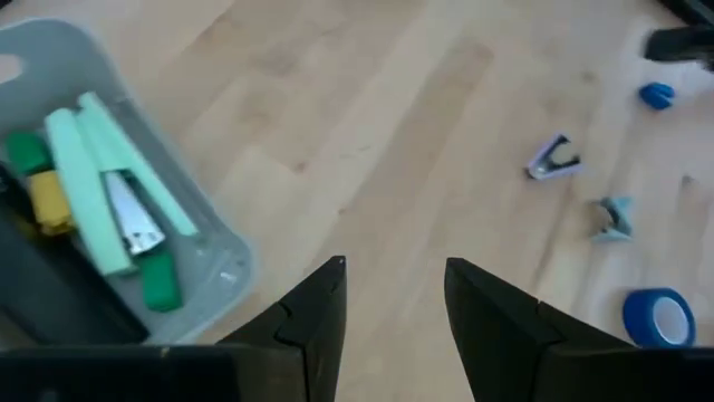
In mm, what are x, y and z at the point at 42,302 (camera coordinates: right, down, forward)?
(-168, 51, 189)

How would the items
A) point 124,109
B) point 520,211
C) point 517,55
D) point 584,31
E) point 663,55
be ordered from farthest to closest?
point 584,31 → point 517,55 → point 520,211 → point 663,55 → point 124,109

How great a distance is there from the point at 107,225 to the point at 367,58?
0.855ft

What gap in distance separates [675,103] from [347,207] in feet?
1.573

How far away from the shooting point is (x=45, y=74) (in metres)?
0.225

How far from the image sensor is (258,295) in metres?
0.269

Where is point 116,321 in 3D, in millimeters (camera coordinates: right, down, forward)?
(-145, 69, 213)

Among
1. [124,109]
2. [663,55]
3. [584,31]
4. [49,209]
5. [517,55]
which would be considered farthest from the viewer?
[584,31]

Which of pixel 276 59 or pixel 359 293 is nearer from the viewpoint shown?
pixel 359 293

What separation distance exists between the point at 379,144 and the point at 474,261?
0.450ft

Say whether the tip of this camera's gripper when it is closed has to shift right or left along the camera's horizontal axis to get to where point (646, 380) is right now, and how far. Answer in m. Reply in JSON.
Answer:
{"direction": "right", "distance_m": 0.021}

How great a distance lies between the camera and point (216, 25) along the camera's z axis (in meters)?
0.316

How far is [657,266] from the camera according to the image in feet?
1.276

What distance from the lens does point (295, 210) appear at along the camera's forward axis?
0.962 feet

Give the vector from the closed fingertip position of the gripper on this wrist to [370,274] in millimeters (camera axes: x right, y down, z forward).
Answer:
(-1, 38, 188)

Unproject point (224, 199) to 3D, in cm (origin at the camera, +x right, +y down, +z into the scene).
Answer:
(-10.5, -0.4, 28.0)

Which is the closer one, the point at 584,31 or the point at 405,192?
the point at 405,192

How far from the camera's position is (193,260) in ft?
0.849

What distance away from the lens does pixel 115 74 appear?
0.223 m

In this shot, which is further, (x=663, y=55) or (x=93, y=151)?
(x=663, y=55)

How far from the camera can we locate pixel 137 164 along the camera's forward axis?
0.237 metres

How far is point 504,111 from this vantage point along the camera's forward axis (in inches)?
15.17

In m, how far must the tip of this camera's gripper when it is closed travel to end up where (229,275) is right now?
0.189

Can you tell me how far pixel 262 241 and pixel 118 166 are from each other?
0.357 ft

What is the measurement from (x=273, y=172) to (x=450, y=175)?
0.164 m

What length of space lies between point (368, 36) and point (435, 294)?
0.841 ft

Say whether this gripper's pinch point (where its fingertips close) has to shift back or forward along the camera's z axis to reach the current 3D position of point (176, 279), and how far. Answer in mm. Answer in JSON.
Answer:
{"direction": "forward", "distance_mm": 131}
